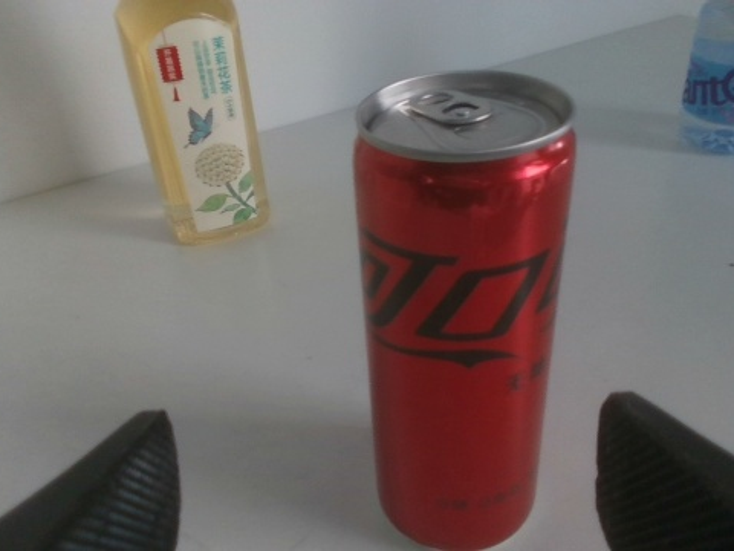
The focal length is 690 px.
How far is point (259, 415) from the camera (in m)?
0.289
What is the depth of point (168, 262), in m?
0.402
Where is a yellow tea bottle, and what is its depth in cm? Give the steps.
Location: (179, 32)
Edges: (142, 125), (250, 104)
Size in the image = sqrt((250 - 142)**2 + (125 - 104)**2) = 110 px
Actual size ~ 5.9 cm
Depth = focal length * actual size / size in the image = 690 * 5.9 / 110 = 37.0 cm
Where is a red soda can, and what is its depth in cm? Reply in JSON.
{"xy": [465, 144], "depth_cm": 15.6}
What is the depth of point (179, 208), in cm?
39.8
